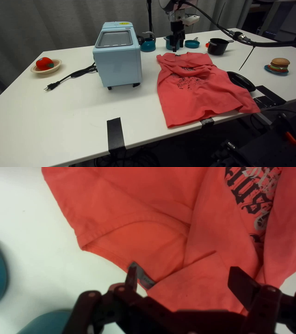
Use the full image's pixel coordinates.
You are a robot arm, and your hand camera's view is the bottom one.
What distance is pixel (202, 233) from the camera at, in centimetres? approx. 20.9 cm
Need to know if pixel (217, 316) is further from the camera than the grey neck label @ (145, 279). no
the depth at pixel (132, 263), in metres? approx. 0.221 m
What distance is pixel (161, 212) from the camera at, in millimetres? approx. 212 mm
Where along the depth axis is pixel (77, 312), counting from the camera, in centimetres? approx. 9.3 cm
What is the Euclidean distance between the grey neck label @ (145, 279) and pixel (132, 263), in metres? approx. 0.027 m
